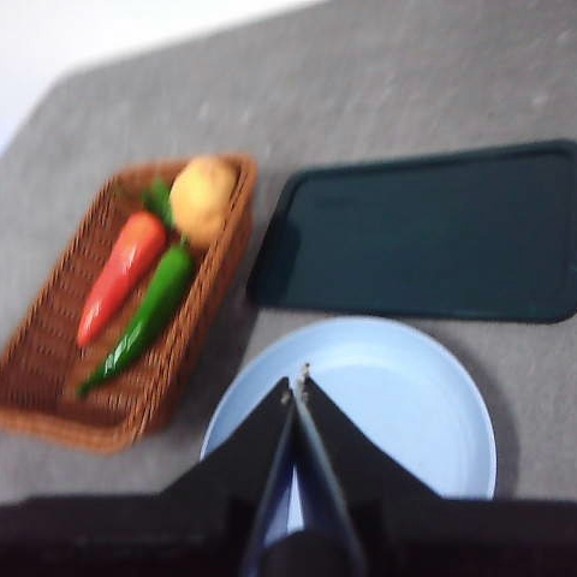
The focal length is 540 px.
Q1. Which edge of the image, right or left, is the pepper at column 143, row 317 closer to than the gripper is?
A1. left

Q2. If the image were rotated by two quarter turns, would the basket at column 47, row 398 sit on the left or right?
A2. right

